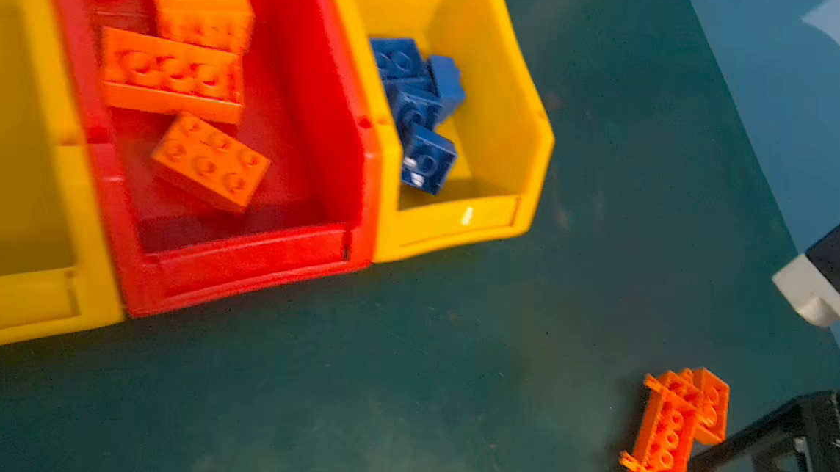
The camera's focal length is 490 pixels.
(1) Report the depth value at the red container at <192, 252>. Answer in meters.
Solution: ~0.218 meters
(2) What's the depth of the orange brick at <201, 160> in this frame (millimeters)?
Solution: ~254 millimeters
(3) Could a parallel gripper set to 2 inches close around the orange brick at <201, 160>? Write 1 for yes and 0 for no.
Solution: 1
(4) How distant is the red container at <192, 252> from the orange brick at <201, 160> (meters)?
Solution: ~0.060 meters
